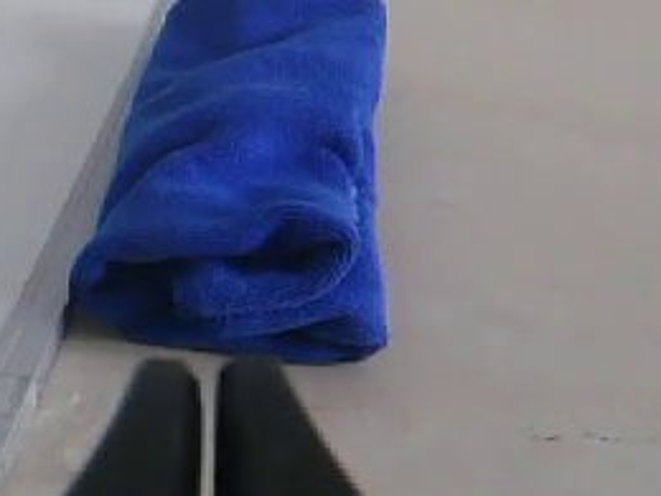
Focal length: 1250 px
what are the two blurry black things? the gripper's fingers
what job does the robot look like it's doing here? it seems to be folding or picking up a towel.
How far off is the point at (8, 258) from whoever took this picture? Answer in mm. Digits only. 372
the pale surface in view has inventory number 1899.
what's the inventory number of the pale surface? its inventory number is 1899.
Find out if the blue cloth at (255, 164) is farther than 900 mm from the camera no
distance from camera to the point at (95, 171)? Answer in mm. Digits only. 404
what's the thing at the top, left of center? a folded blue towel
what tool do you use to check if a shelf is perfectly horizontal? a spirit level
